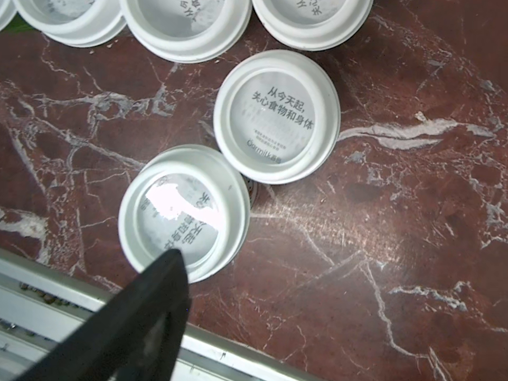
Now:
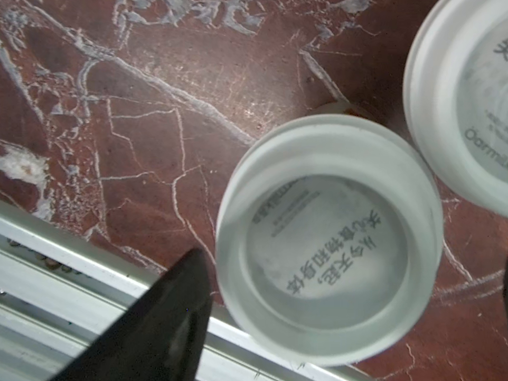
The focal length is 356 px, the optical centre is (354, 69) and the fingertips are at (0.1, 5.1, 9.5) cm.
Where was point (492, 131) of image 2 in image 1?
[258, 139]
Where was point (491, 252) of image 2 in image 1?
[343, 241]
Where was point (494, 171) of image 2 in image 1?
[261, 160]
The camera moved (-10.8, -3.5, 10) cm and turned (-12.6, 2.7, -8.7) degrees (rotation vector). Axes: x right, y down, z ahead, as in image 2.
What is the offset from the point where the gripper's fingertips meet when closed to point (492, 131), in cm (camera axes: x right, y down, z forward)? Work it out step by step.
Same point in image 1: (258, 139)
Lens distortion: small
Corrected for the turn = (258, 139) rotated by (12.6, -2.7, 8.7) degrees = (238, 44)
Shift in x = 238 - 492 = -254 px
Pixels from centre = 238 - 354 = -116 px
Depth = (focal length × move right - pixels from centre × move ahead) / shift = (356 × (-10.8) - (-116) × 10) / (-254) = (-3844.8 - (-1160)) / (-254) = -2684.8 / (-254) = 10.6 cm
Right of the camera = (x - centre x) × depth / focal length = (492 - 354) × 10.6 / 356 = 4.1 cm
Down from the camera = (y - centre y) × depth / focal length = (131 - 69) × 10.6 / 356 = 1.8 cm
Offset = (right, down, depth) - fingertips = (4.1, 1.8, 10.6) - (0.1, 5.1, 9.5) = (4.0, -3.3, 1.1) cm
Between the fingers? no
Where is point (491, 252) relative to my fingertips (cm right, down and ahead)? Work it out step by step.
Same point in image 1: (343, 241)
Lens distortion: small
Corrected for the turn = (343, 241) rotated by (12.6, -2.7, 8.7) degrees = (309, 149)
Shift in x = 309 - 491 = -182 px
Pixels from centre = 309 - 354 = -45 px
Depth = (focal length × move right - pixels from centre × move ahead) / shift = (356 × (-10.8) - (-45) × 10) / (-182) = (-3844.8 - (-450)) / (-182) = -3394.8 / (-182) = 18.7 cm
Right of the camera ≈ 7.2 cm
Down from the camera ≈ 8.9 cm
Offset = (right, down, depth) - fingertips = (7.2, 8.9, 18.7) - (0.1, 5.1, 9.5) = (7.1, 3.8, 9.2) cm
Between the fingers? no
